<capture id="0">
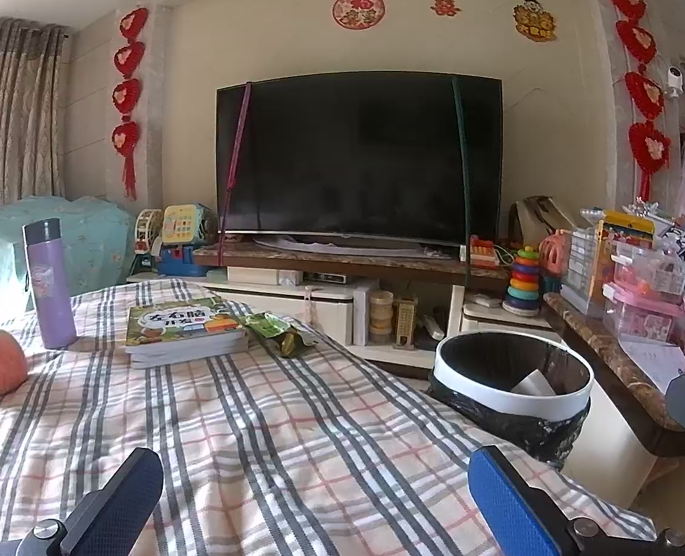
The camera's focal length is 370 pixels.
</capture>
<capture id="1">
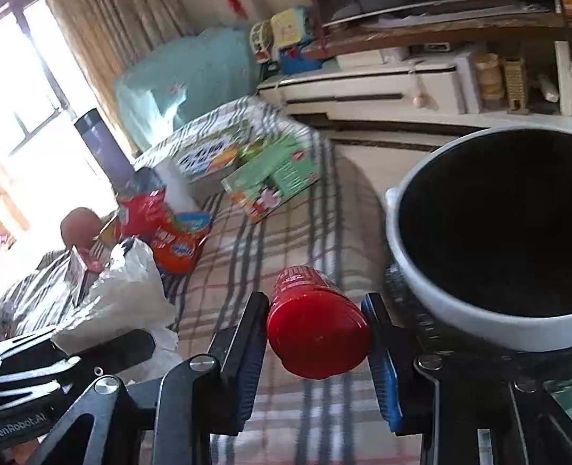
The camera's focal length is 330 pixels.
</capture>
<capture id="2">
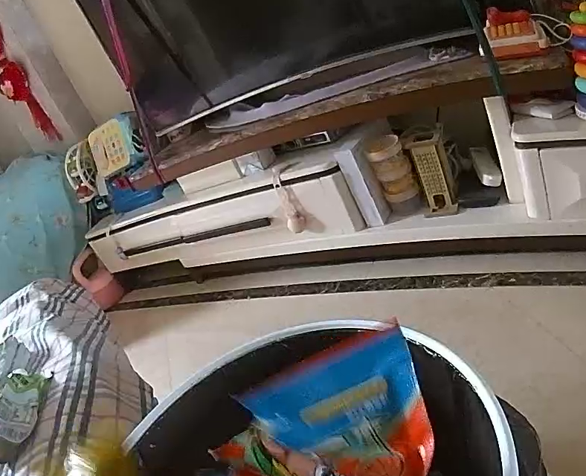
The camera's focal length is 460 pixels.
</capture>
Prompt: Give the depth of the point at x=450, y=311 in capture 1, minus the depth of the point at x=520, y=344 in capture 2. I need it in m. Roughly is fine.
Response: -0.6 metres

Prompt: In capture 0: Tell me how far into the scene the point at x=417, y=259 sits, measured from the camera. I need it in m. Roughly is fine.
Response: around 1.4 metres

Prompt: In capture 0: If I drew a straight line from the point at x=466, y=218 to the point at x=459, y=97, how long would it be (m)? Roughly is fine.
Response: around 0.5 metres

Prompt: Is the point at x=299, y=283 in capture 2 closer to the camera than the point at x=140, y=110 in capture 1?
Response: yes

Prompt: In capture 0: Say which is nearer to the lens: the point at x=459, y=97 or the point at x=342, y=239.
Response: the point at x=459, y=97

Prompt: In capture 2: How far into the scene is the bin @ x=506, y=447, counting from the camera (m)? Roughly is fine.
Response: around 0.1 metres

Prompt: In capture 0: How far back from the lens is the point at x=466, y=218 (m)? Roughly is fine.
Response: around 1.3 metres

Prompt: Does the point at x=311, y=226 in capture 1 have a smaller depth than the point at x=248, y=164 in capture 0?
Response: yes

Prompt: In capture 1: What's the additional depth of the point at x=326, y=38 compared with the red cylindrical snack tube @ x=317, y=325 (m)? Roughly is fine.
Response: around 1.1 metres

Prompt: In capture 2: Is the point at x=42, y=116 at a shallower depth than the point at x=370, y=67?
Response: no

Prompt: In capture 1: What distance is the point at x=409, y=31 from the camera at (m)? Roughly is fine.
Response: around 0.9 metres

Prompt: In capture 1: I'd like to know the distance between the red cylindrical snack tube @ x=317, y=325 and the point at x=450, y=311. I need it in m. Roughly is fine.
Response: around 0.1 metres

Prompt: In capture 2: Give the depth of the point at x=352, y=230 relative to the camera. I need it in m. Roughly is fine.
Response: around 1.1 metres

